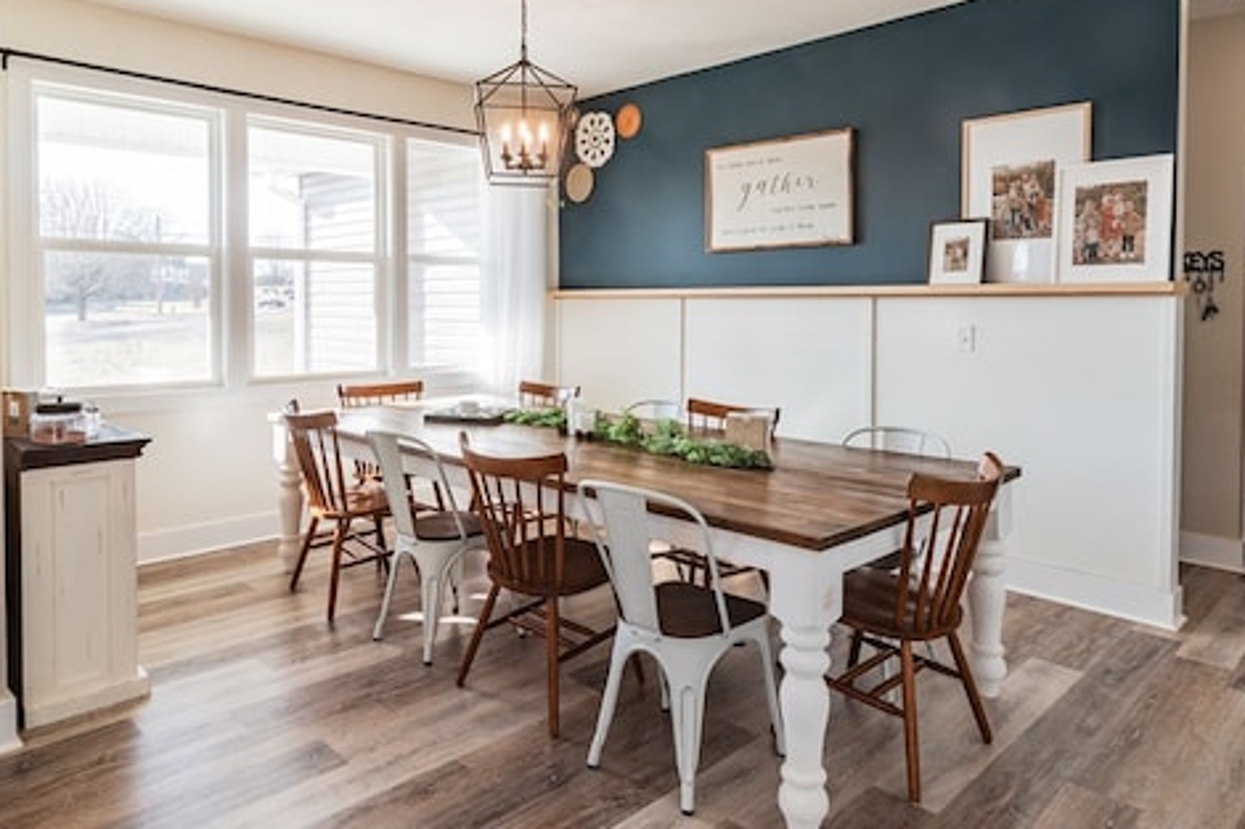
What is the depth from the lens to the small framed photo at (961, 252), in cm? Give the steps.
Edges: (958, 219), (958, 285)
Real span across the line of sight ~ 30.5 cm
Span in the image = 285 - 219 = 66 px
Focal length ~ 860 px
Distance = focal length * real span / span in the image = 860 * 30.5 / 66 = 397.4 cm
